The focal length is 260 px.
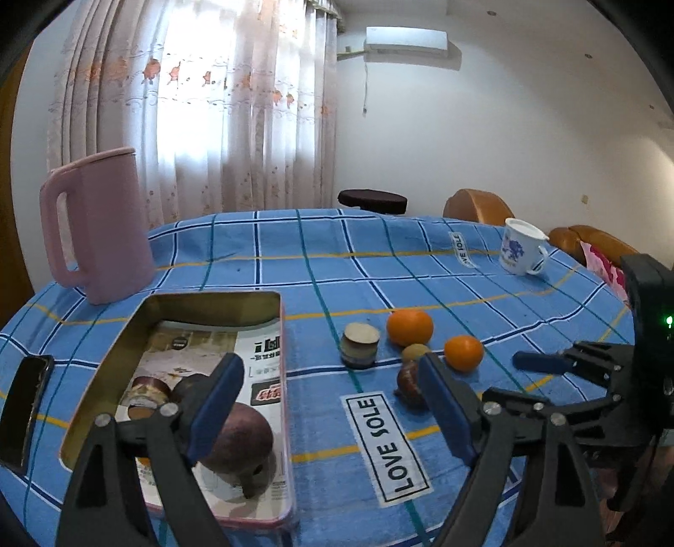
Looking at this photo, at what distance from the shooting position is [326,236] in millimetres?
434

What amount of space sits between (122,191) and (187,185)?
0.937 meters

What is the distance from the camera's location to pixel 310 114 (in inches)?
70.31

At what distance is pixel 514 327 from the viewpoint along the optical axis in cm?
26.8

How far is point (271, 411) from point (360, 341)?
92 millimetres

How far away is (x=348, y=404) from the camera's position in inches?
7.27

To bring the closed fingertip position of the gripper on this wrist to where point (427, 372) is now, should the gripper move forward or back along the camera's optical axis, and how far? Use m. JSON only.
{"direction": "back", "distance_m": 0.028}

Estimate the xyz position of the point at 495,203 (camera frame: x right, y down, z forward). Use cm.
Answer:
(100.7, -51.5, 127.3)

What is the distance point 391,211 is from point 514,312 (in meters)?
1.882

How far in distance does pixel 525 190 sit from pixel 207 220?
2796 millimetres

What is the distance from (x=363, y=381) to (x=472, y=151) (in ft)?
8.547

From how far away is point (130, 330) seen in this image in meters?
0.181

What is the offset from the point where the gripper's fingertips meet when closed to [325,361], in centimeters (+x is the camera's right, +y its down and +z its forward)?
(-0.3, 3.2, 9.4)

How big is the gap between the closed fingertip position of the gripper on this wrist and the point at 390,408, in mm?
91

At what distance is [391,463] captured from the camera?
5.46 inches

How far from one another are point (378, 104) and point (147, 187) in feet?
7.336

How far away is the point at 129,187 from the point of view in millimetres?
258

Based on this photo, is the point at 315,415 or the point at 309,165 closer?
the point at 315,415

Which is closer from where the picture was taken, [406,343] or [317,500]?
[317,500]

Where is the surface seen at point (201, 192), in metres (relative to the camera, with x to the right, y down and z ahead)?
(-0.621, -0.462, 1.082)

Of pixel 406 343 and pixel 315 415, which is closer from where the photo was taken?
pixel 315 415

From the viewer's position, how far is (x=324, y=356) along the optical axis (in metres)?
0.230

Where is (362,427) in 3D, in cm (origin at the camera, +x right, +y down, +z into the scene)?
(2.4, 10.1, 16.5)

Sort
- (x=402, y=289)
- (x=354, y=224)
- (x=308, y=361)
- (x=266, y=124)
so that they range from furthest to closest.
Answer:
(x=266, y=124), (x=354, y=224), (x=402, y=289), (x=308, y=361)

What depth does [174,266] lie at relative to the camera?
0.371m

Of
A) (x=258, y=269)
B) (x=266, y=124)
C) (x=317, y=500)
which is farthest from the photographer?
(x=266, y=124)

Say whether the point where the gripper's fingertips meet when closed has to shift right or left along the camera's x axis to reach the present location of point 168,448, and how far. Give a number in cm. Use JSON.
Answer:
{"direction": "left", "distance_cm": 4.5}
